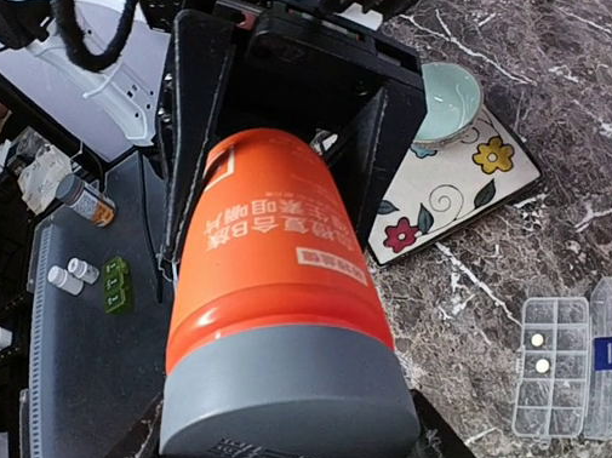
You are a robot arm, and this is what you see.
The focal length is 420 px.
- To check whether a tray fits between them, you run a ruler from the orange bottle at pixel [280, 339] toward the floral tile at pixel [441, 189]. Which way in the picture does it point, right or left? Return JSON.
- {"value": "right"}
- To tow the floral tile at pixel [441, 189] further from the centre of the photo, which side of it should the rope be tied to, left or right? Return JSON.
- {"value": "right"}
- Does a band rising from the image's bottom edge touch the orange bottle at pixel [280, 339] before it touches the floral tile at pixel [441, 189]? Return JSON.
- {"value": "yes"}
